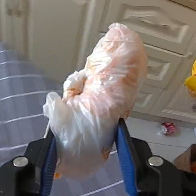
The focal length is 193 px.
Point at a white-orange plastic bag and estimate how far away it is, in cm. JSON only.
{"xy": [101, 105], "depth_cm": 10.7}
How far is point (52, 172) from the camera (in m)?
0.09
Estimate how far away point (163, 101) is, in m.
1.03
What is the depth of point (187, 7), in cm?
66.4
